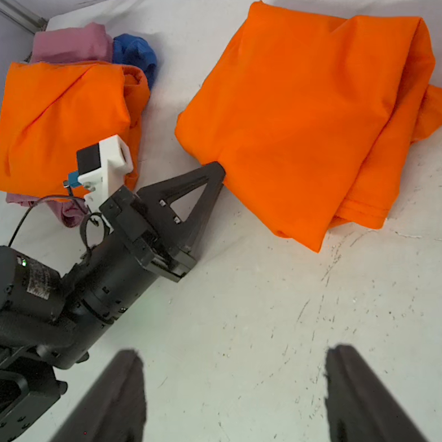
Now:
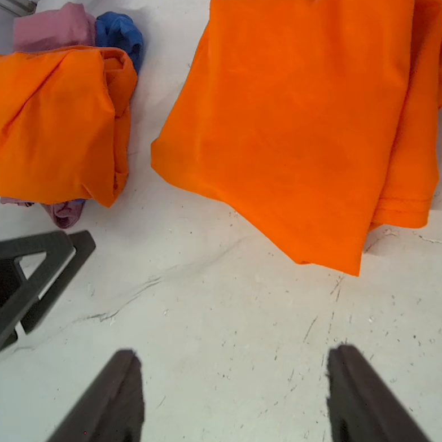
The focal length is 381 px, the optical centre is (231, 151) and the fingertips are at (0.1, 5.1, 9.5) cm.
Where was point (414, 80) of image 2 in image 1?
[397, 109]
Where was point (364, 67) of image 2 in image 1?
[360, 96]
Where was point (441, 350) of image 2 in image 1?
[410, 322]
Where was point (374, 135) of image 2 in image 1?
[357, 146]
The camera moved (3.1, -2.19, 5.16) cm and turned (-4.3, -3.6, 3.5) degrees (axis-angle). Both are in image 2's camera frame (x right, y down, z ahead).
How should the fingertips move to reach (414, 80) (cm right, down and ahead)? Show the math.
Match in image 1: (397, 109)
Lens distortion: small, but non-square pixels can throw off triangulation
Depth by eye ≈ 23.1 cm
Right of the camera ≈ 11.1 cm
Down from the camera ≈ -4.0 cm
From the fingertips = (right, down, depth) - fingertips = (11.1, -4.0, 23.1) - (0.1, 5.1, 9.5) = (11.0, -9.1, 13.6) cm
Between the fingers? no
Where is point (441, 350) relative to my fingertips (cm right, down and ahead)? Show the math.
Match in image 1: (410, 322)
Lens distortion: small
Without the rotation = (410, 322) rotated by (4.3, 3.6, -3.5) degrees = (444, 282)
Shift in y = 282 - 350 = -68 px
Pixels from centre = 282 - 151 = 131 px
Depth = (focal length × move down - pixels from centre × move ahead) / shift = (381 × (-2.19) - 131 × 5.16) / (-68) = (-834.39 - 675.96) / (-68) = -1510.35 / (-68) = 22.2 cm
Right of the camera ≈ 12.3 cm
Down from the camera ≈ 10.8 cm
From the fingertips = (right, down, depth) - fingertips = (12.3, 10.8, 22.2) - (0.1, 5.1, 9.5) = (12.2, 5.7, 12.7) cm
Between the fingers? no
